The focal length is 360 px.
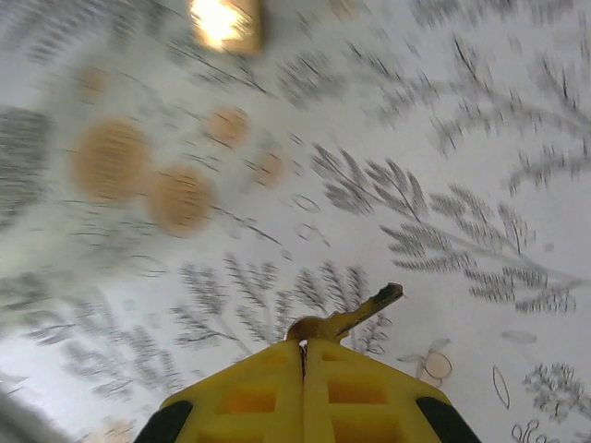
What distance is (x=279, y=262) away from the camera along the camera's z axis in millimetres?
144

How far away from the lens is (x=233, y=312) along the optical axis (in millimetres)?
146

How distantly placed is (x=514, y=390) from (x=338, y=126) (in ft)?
0.380

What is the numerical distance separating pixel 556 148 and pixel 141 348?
0.591 ft

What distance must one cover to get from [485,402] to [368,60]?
0.447ft

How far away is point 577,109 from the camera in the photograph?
0.130m

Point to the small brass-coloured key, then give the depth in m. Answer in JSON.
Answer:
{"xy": [355, 317], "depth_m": 0.135}

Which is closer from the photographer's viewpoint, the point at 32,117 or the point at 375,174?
the point at 375,174

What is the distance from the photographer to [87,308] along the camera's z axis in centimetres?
15.8

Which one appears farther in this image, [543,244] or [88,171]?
[88,171]

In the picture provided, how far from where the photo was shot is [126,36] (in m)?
0.170

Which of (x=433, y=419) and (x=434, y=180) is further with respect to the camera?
(x=434, y=180)

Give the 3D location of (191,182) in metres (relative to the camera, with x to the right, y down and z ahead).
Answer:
(-0.046, -0.017, 0.155)

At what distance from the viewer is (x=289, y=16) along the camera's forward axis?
155mm

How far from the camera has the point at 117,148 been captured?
164 mm

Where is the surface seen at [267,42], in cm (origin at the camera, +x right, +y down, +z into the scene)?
(-1.3, -7.7, 15.6)

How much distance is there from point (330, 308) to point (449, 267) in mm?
47

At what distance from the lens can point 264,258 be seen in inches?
5.73
